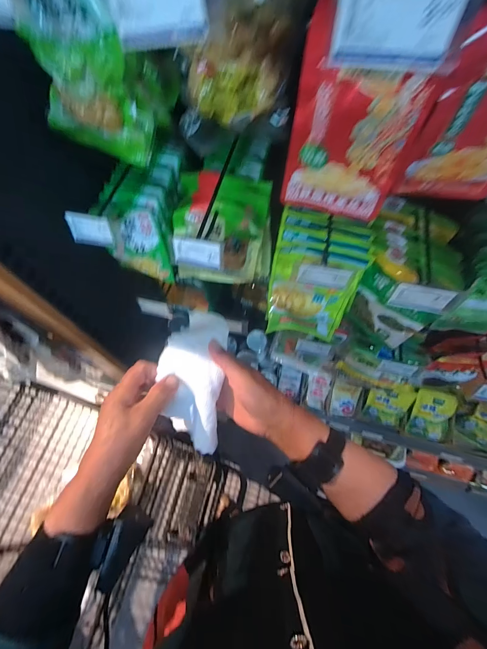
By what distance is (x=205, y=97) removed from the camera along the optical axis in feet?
1.105

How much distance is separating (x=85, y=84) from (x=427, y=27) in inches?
12.42

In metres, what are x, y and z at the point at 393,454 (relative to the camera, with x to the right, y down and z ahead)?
(0.565, 0.491, 1.101)

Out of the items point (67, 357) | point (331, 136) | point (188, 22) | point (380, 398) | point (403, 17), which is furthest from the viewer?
point (380, 398)

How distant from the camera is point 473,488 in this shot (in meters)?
1.103

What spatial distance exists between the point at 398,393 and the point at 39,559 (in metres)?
0.883

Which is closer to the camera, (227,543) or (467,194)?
(467,194)

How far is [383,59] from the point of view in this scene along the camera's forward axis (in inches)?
7.22

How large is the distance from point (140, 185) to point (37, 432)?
2.211 feet

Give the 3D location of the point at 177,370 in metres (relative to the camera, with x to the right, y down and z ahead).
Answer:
(-0.081, 0.057, 0.361)

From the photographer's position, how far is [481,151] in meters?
0.295

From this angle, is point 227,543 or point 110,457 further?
point 227,543

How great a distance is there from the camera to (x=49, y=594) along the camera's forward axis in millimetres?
265

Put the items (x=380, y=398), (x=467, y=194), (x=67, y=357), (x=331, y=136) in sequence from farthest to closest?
(x=380, y=398)
(x=67, y=357)
(x=467, y=194)
(x=331, y=136)

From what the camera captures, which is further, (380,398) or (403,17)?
(380,398)

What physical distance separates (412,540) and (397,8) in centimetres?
42.7

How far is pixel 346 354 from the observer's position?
70.3cm

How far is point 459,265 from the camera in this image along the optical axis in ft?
1.340

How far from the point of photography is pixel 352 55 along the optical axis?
0.607 feet

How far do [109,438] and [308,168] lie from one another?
358mm

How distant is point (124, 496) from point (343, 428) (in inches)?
27.77

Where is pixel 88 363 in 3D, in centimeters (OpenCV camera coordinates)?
(-37.8, 9.4, 71.0)

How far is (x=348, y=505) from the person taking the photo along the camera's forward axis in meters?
0.352
